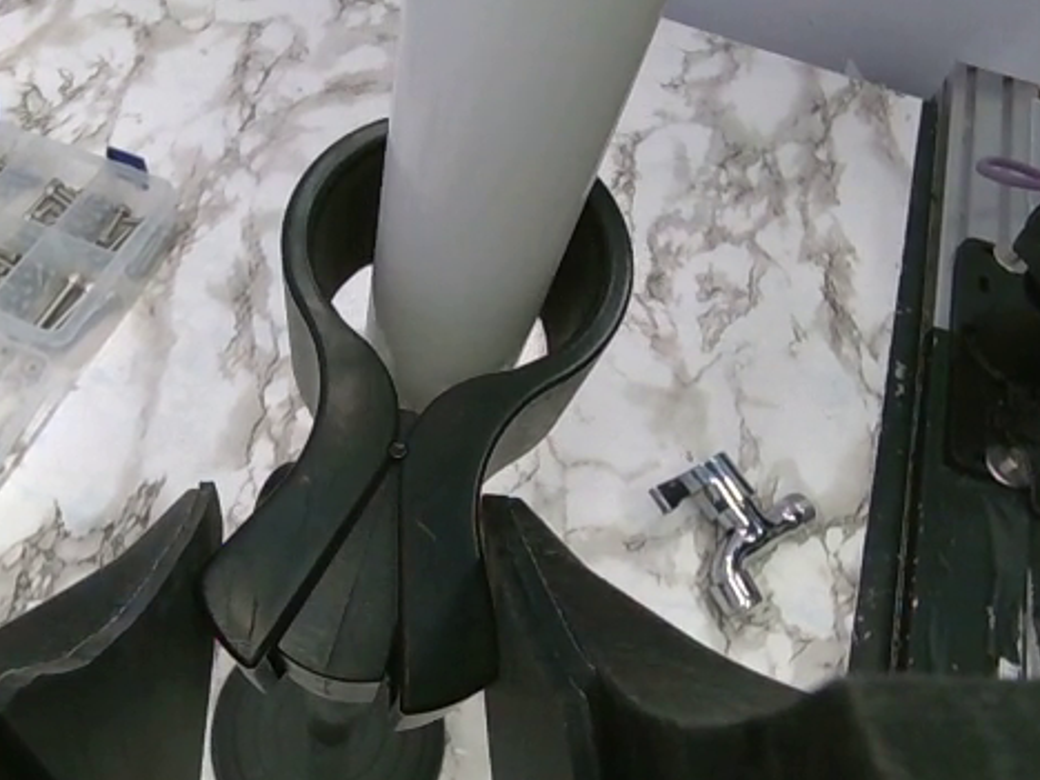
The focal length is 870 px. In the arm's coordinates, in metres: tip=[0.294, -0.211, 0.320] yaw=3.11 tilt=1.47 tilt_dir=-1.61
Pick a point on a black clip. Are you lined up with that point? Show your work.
Black clip: at (398, 512)
Going straight down, the gripper lands at: (366, 520)
Offset right in the picture ≈ 0.004 m
Offset up in the picture ≈ -0.010 m
Picture right, in the arm's axes = (cos(yaw), sin(yaw)) = (cos(3.11), sin(3.11)) = (-1.000, 0.032)
Picture up, in the arm's axes = (-sin(yaw), cos(yaw)) = (-0.032, -1.000)
Move = offset right * picture right + offset up * picture up = 0.004 * (-1.000, 0.032) + (-0.010) * (-0.032, -1.000) = (-0.004, 0.010) m
Goal = tip + move = (0.294, -0.211) + (-0.004, 0.010) = (0.290, -0.201) m
Distance to move = sqrt((-0.004)^2 + 0.010^2) = 0.011 m
Lined up (within 0.02 m)? 0.011 < 0.02, so yes
